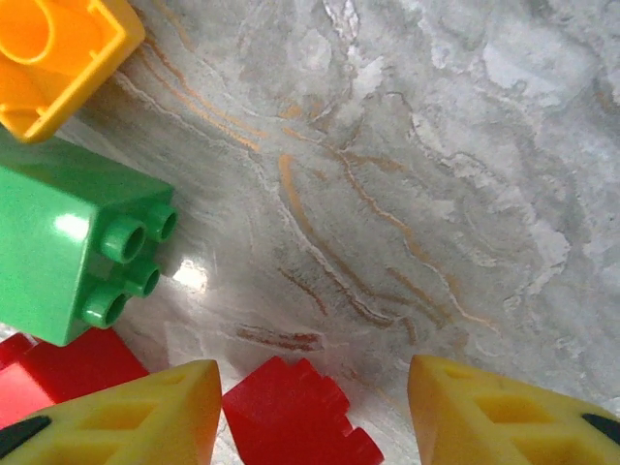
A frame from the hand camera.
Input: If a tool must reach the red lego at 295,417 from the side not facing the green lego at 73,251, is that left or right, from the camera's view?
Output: right
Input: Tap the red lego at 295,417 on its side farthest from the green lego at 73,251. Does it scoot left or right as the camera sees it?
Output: left
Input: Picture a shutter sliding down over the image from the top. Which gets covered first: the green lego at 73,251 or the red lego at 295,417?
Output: the green lego
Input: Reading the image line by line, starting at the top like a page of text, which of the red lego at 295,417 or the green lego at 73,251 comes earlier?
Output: the green lego
